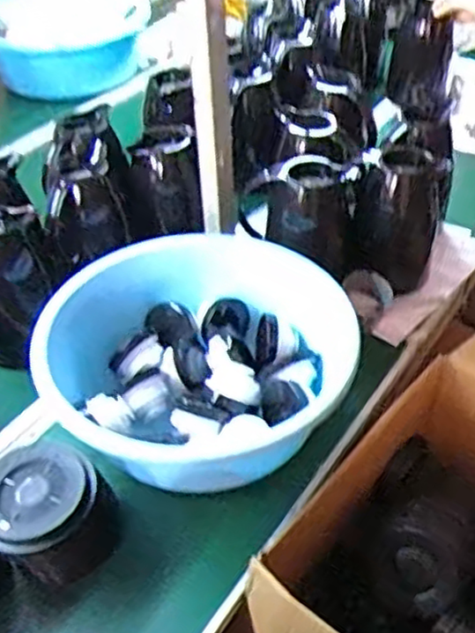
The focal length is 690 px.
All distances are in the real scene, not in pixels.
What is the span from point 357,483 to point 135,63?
1236mm

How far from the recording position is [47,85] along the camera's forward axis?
5.568ft

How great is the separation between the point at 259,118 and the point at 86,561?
82.3cm

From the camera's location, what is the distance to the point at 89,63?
71.34 inches

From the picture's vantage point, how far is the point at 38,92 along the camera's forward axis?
1.67 m

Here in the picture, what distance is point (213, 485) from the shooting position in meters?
0.78

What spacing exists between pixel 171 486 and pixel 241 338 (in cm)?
23.8

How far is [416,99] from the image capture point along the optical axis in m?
1.52

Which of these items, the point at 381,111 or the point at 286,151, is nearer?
the point at 286,151

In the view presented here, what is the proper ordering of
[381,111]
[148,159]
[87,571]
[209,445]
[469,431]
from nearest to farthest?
[87,571] → [209,445] → [469,431] → [148,159] → [381,111]

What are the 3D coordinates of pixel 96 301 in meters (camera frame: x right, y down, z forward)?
(-0.182, -0.018, 0.904)

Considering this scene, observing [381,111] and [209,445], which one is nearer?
[209,445]

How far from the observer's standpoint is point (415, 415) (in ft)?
3.10

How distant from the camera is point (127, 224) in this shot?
105.8cm

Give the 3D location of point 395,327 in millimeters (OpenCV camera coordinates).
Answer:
(231, 17, 998)

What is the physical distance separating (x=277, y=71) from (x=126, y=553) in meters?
0.88

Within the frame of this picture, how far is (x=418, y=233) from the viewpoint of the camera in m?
0.99

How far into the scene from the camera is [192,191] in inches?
40.63

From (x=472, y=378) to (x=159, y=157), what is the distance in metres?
0.56

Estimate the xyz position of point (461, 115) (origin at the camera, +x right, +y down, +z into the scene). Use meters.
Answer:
(0.521, -0.464, 1.623)

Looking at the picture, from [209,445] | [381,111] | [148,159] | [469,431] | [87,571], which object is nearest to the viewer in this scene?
[87,571]

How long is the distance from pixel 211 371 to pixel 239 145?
0.50 metres

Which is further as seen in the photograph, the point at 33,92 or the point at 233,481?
the point at 33,92
